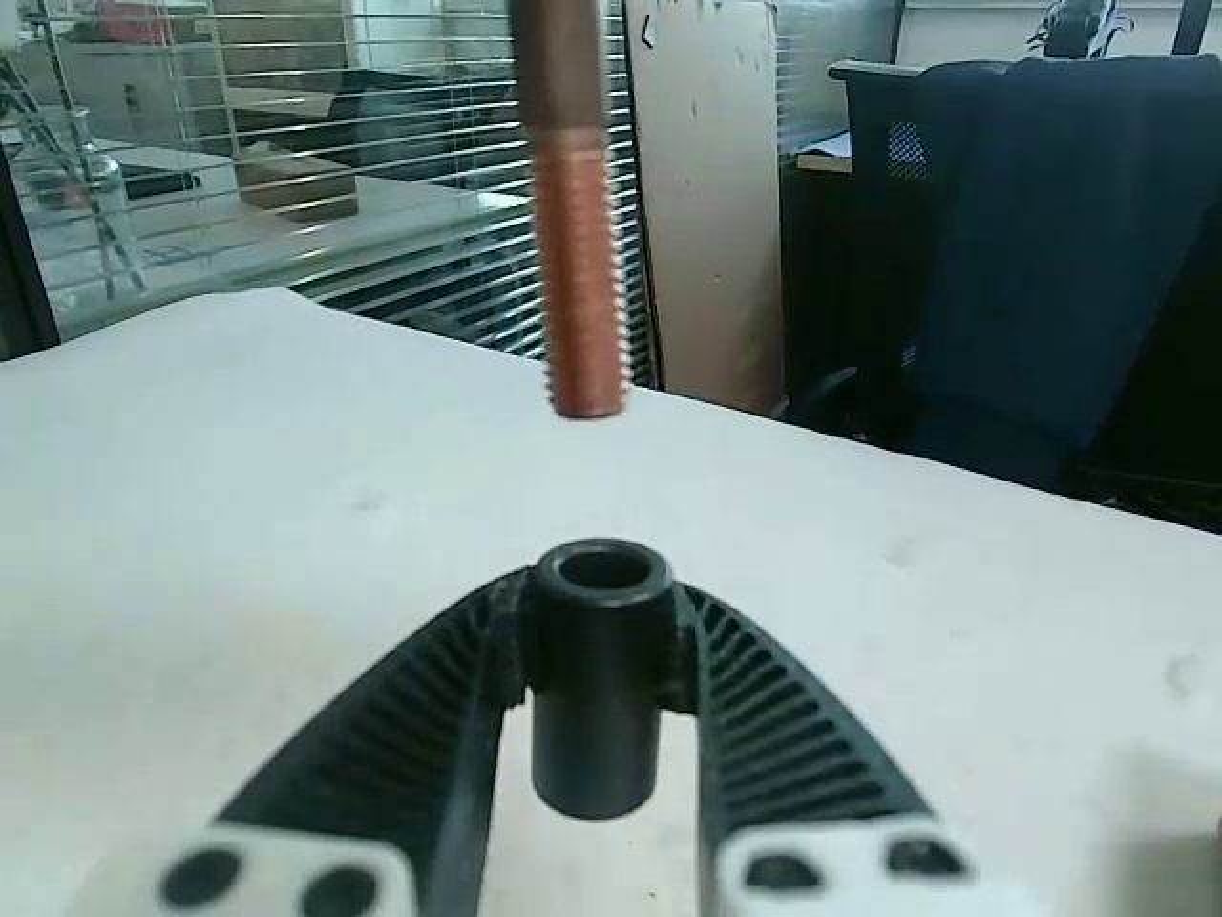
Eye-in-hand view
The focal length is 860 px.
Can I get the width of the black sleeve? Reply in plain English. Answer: Approximately 21 mm.
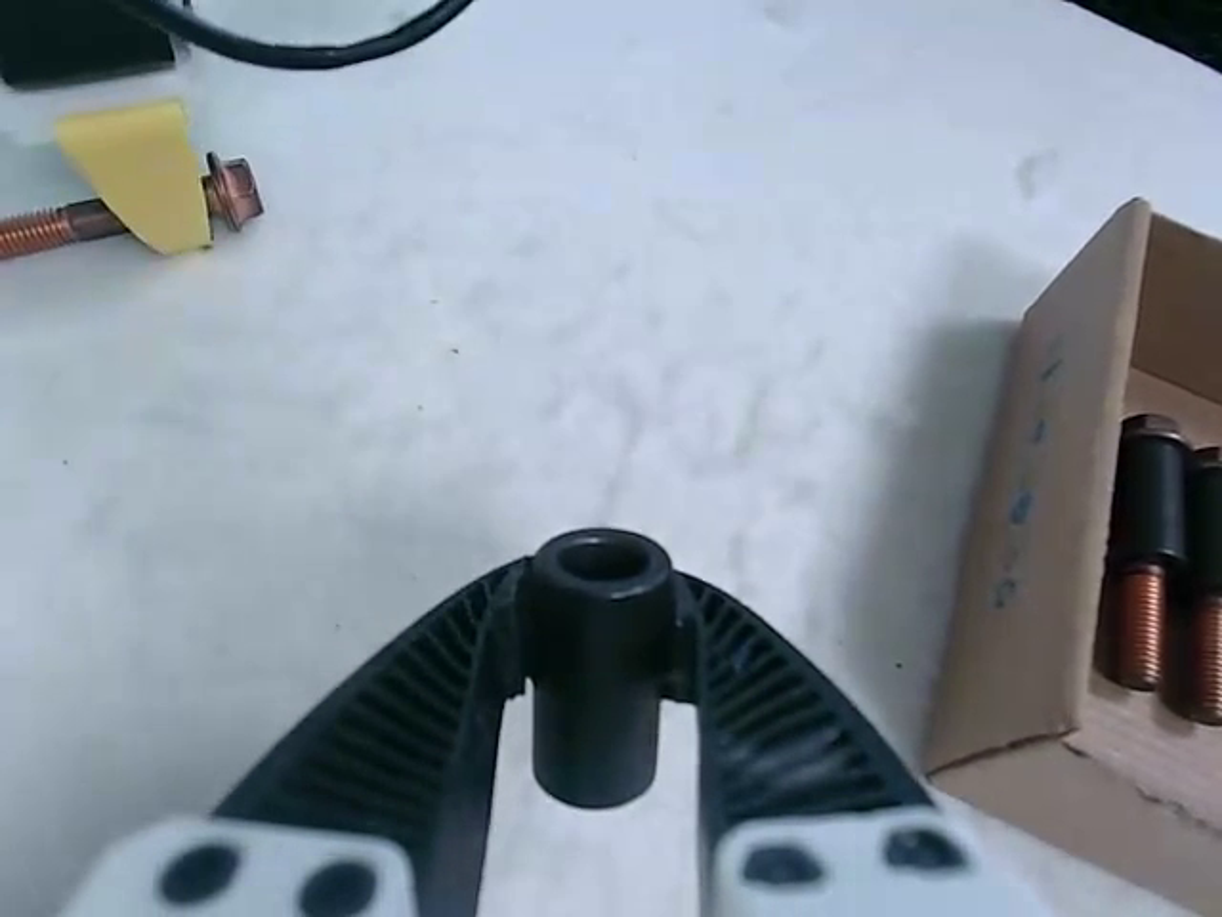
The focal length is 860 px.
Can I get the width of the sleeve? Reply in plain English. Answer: Approximately 22 mm.
